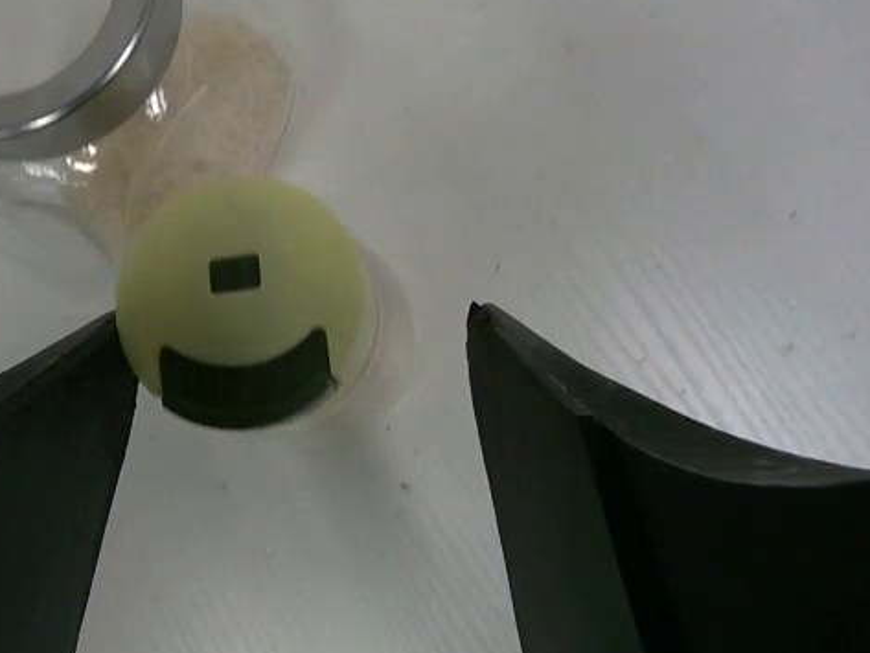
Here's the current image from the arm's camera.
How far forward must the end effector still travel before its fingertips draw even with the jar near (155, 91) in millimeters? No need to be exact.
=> 52mm along the approach axis.
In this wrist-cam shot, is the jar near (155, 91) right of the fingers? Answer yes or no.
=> no
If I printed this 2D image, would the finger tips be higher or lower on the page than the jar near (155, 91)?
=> In the 2D image, the finger tips appear lower than the jar near (155, 91).
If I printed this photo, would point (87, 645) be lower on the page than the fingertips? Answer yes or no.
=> Yes.
